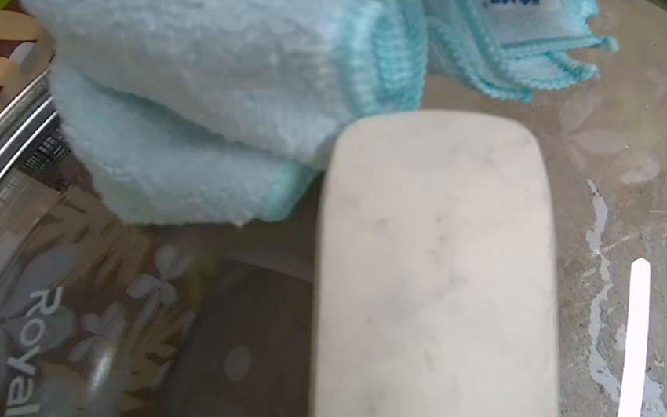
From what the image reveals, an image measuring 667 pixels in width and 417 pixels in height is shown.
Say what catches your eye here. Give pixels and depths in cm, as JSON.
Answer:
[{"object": "cream bar handle", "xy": [435, 327], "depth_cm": 8.0}, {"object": "light blue microfibre cloth", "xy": [198, 42], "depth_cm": 10.7}]

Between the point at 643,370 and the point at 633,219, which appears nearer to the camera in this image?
the point at 643,370

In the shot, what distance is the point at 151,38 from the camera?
0.112m

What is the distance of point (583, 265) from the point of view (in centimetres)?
34.0

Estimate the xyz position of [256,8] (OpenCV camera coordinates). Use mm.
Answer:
(-13, -35, 101)

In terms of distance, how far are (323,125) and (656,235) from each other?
0.319 m

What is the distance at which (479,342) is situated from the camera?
0.259 feet

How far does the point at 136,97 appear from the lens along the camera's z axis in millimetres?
130

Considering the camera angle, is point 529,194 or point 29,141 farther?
point 29,141

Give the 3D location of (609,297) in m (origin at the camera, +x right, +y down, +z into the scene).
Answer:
(0.186, 0.056, 0.328)

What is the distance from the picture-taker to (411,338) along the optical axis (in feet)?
0.261

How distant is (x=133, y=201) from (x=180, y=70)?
38 millimetres

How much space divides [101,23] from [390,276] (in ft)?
0.257

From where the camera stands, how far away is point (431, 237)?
0.264 ft

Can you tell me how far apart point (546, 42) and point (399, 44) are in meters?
0.057

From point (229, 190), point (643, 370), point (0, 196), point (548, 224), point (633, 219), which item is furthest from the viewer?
point (633, 219)

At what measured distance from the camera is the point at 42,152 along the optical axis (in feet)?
0.664

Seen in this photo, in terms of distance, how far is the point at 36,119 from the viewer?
0.201m
